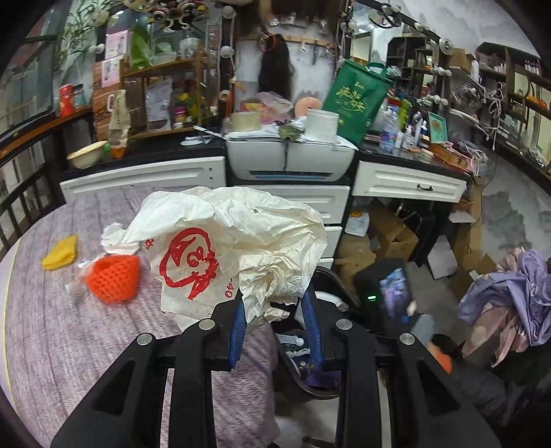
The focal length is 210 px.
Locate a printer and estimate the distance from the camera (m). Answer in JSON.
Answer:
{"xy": [289, 159], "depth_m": 0.611}

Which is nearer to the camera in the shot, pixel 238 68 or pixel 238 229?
pixel 238 229

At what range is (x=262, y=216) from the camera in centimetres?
10.3

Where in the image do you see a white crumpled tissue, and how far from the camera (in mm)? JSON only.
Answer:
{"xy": [114, 238], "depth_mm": 270}

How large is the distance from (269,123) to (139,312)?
2.287 ft

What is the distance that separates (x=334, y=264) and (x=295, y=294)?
3.217 feet

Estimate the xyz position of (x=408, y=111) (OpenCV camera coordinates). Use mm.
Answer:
(731, -662, 855)

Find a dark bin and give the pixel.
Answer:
(310, 376)

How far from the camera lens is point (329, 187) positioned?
73.5cm

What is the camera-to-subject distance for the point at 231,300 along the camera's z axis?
0.093m

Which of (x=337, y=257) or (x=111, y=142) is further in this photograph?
(x=337, y=257)

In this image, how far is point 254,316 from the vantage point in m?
0.098

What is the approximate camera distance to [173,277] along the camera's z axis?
12.0 centimetres

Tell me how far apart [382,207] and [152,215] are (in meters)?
1.251

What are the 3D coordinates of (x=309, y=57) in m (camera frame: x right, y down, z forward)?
(0.157, -0.825, 0.743)

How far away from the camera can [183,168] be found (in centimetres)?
61.2

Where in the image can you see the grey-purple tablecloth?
(69, 345)

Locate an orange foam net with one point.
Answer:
(112,281)

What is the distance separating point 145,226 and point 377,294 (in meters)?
0.193

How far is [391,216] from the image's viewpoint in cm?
105.8

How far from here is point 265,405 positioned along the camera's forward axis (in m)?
0.144

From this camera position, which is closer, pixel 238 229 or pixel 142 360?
pixel 142 360

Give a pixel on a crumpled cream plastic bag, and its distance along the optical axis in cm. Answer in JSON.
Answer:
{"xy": [234, 252], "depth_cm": 10.1}
